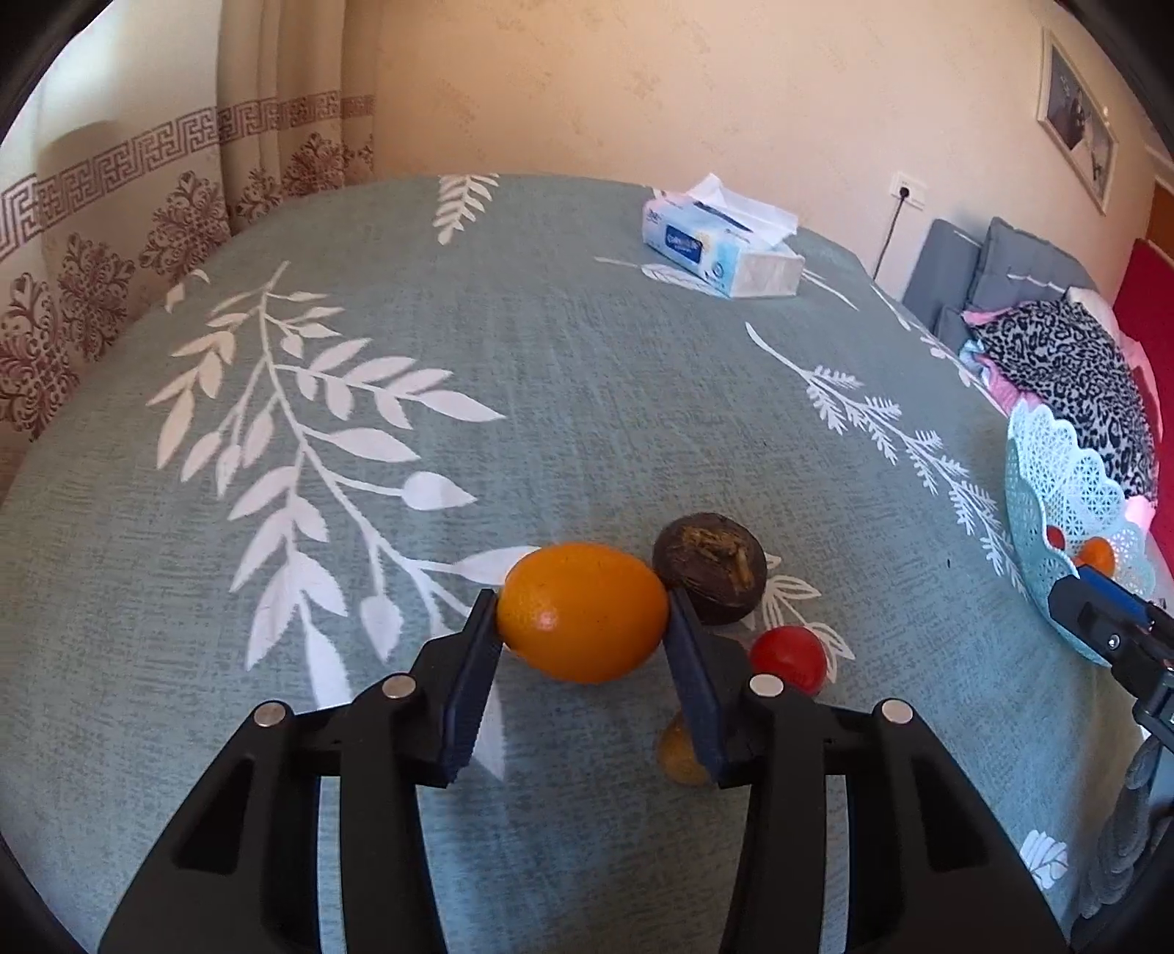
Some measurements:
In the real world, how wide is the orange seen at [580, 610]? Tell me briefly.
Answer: Probably around 41 millimeters.
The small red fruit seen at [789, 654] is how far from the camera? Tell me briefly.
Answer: That's 120 millimeters.
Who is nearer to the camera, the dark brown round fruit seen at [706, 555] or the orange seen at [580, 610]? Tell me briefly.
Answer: The orange is closer to the camera.
